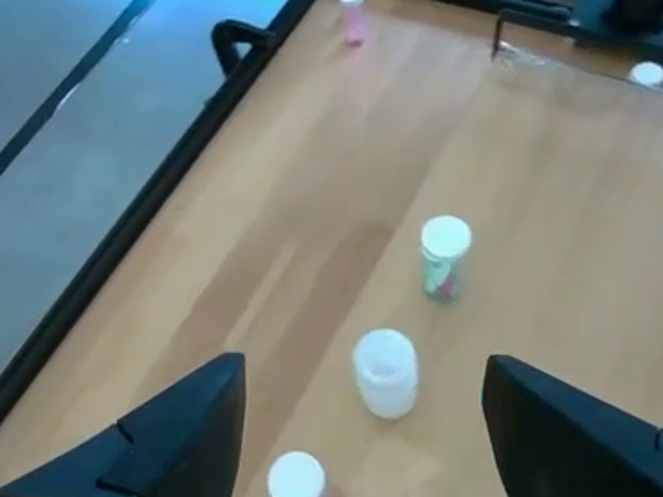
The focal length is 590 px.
- To put the white cap seen at <296, 479> where the small bottle seen at <444, 229> is, should it go right or left in the photo?
- Right.
- Using the small bottle seen at <444, 229> as the origin, is the white cap seen at <296, 479> up or down along the image's vertical axis?
- Down.
- Does the white bottle seen at <384, 352> appear to the left of the jaws? True or false?
- False.
- Does a forward move of 30 cm leave the gripper's fingertips short of the white bottle seen at <384, 352>? True or false?
- False.
- To head to the white bottle seen at <384, 352>, should the small bottle seen at <444, 229> move down or up in the image?
- Down.
